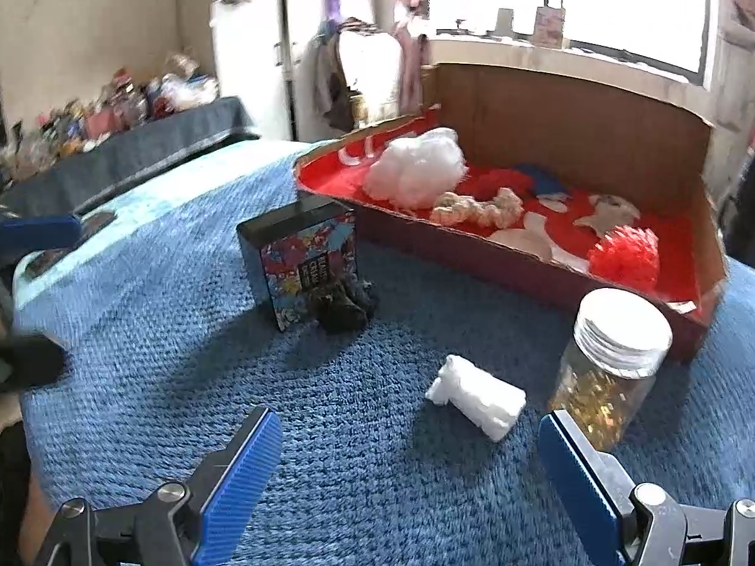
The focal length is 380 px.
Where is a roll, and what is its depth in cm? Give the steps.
Location: (482, 404)
Opposite edges: (436, 375), (516, 421)
Apparent size = √((516 - 436)² + (421 - 375)²) = 92 px
Actual size ≈ 4.6 cm
Depth = focal length · actual size / apparent size = 380 · 4.6 / 92 = 19.0 cm
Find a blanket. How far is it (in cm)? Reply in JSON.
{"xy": [386, 537], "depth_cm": 14.5}
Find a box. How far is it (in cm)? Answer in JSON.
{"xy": [627, 122], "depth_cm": 34.6}
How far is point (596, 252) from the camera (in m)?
0.244
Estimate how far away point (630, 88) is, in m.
1.330
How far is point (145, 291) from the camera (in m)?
0.280
